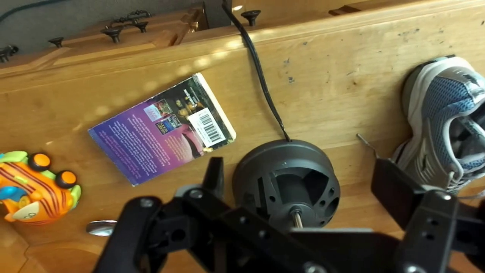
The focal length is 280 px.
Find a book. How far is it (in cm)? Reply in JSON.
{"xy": [174, 127], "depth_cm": 37.3}
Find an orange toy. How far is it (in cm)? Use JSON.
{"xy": [39, 193], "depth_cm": 38.7}
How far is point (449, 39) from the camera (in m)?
0.369
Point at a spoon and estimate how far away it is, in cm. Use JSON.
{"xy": [98, 228], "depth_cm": 47.7}
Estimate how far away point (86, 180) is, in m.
0.446
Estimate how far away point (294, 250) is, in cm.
7.6
